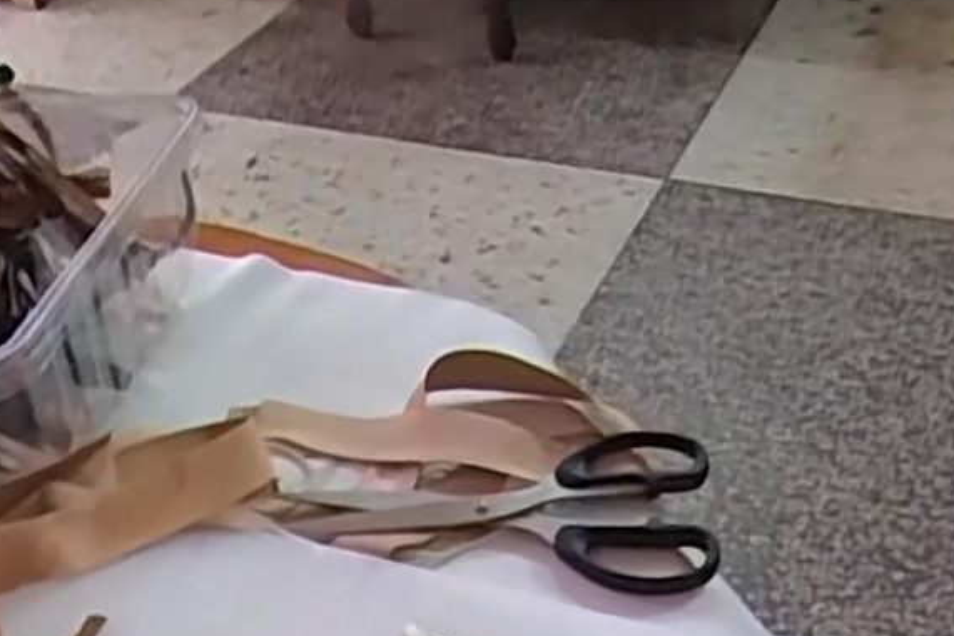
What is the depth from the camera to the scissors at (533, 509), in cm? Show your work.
Opposite edges: (287, 529), (705, 529)
Real span across the view ≈ 19.5 cm
Apparent span = 705 - 287 = 418 px
Focal length ≈ 1230 px
Distance from the camera = focal length × real span / apparent span = 1230 × 19.5 / 418 = 57.4 cm
